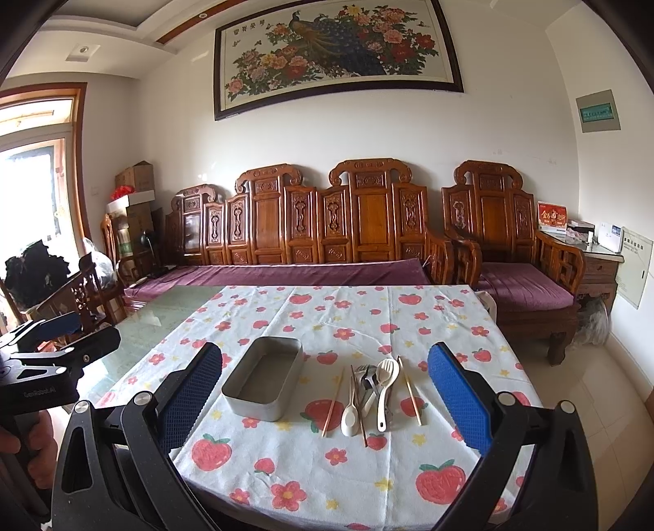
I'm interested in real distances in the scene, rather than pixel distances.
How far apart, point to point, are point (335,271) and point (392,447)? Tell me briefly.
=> 1.156m
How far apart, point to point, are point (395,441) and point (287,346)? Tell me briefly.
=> 0.341m
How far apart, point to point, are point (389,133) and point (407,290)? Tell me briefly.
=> 1.097m
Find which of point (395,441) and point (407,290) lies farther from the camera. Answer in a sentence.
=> That's point (407,290).
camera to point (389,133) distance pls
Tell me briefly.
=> Depth: 1.397m.
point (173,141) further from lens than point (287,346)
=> yes
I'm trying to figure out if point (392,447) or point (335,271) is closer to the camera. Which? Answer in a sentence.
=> The closer one is point (392,447).
